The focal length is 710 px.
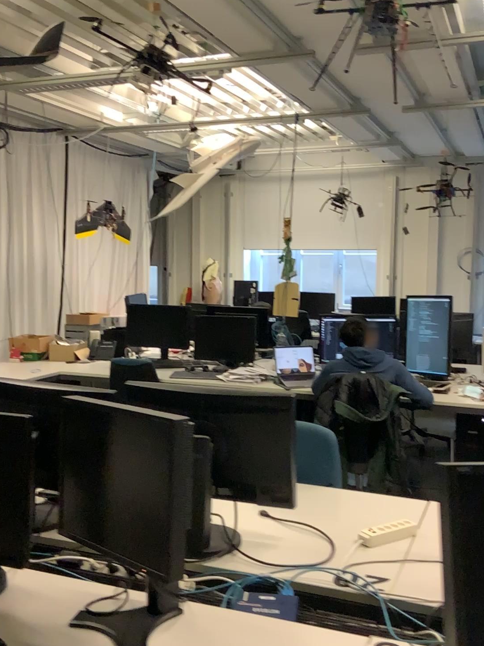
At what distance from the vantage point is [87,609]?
172cm

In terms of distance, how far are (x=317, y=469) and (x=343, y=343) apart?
1.79 metres

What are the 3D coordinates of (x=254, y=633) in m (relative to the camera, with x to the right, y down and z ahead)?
(0.03, 0.71, 1.62)

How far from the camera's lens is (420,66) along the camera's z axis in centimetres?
433

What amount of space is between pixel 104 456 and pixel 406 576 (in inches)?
35.4

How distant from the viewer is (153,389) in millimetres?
2264

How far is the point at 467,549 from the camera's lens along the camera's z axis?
1.22 m

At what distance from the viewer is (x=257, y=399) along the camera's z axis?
81.9 inches

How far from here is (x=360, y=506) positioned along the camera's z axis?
2430 mm

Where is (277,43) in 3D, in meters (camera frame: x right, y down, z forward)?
(0.20, -1.61, 4.05)

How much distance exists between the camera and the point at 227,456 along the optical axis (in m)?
2.12

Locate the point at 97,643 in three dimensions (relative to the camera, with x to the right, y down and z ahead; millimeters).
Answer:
(-319, 707, 1577)

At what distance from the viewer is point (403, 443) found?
4562 mm

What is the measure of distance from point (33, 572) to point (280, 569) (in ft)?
2.20

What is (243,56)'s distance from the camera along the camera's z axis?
4269mm
